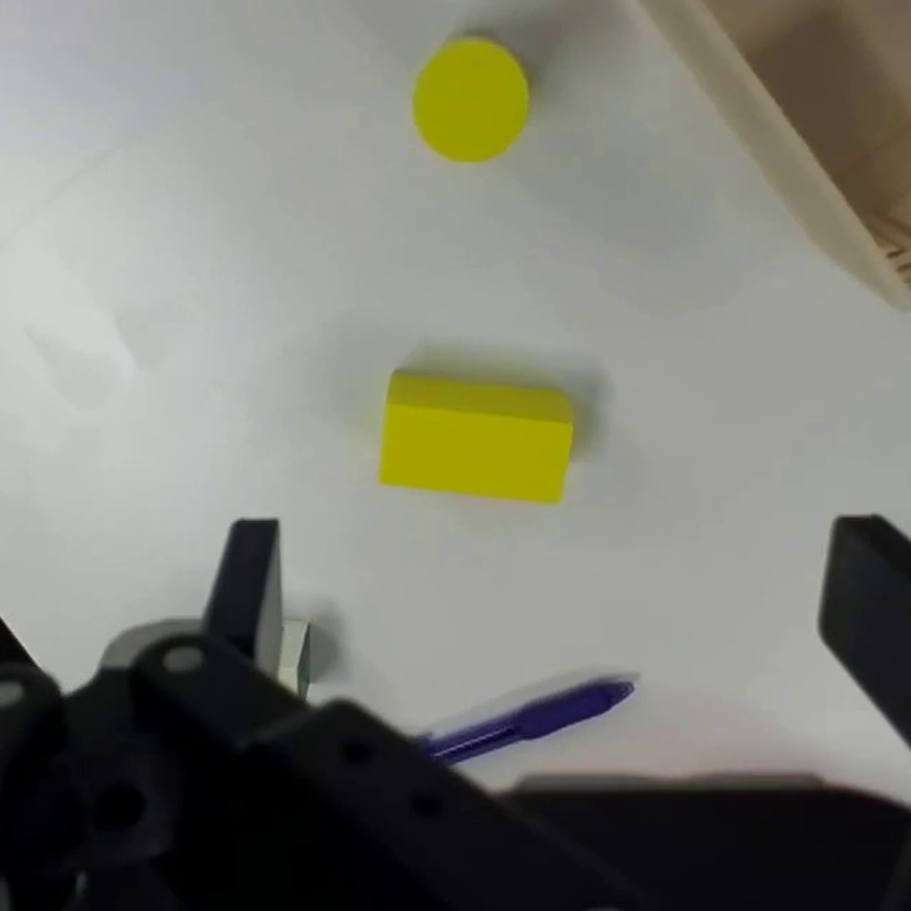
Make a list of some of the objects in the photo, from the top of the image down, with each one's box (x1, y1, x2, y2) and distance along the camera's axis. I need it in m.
1. yellow cylinder: [414, 37, 529, 162], 0.251 m
2. yellow rectangular block: [379, 372, 574, 503], 0.319 m
3. purple pen: [418, 678, 635, 764], 0.386 m

